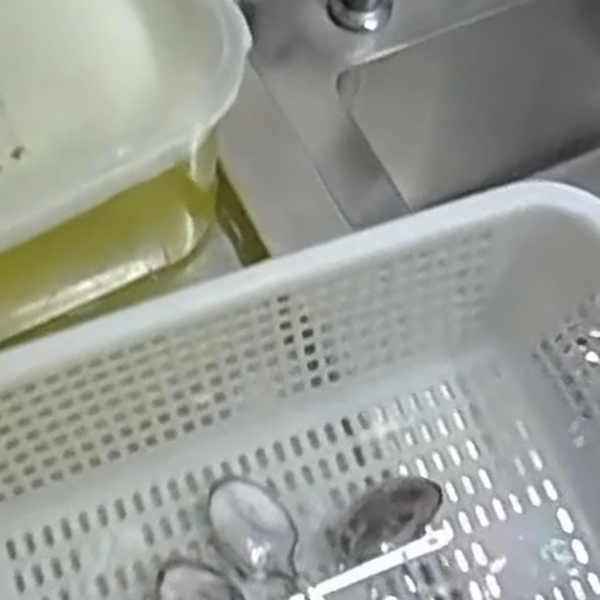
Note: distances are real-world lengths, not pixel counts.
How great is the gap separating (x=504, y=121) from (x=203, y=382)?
616mm

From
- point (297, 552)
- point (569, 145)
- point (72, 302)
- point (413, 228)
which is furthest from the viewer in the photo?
point (569, 145)

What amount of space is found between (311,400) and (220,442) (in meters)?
0.062

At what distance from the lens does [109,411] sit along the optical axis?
20.77 inches

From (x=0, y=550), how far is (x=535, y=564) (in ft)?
1.031

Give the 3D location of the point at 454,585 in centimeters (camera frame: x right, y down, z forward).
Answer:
(8.9, 16.6, 54.2)

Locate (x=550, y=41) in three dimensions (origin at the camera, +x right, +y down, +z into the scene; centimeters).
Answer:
(24.8, -25.7, 93.2)

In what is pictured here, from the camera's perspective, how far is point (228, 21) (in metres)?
0.496

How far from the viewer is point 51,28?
560 mm

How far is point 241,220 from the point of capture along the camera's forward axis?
633 mm

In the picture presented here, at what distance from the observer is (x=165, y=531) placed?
55.1 cm

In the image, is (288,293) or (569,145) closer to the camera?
(288,293)

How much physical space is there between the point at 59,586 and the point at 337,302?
231 mm

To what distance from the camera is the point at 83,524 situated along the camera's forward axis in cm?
54.6

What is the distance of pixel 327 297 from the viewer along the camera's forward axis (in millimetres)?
525

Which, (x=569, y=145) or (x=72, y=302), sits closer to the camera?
(x=72, y=302)

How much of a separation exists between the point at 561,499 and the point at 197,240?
0.286 meters

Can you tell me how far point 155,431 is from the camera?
550mm

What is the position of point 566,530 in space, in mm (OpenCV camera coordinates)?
(158, 136, 554)

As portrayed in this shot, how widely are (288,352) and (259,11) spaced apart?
36.2cm

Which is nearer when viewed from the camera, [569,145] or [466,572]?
[466,572]

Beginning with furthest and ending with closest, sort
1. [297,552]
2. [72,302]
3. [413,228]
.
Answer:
[72,302]
[297,552]
[413,228]

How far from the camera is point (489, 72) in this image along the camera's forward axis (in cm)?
96.6
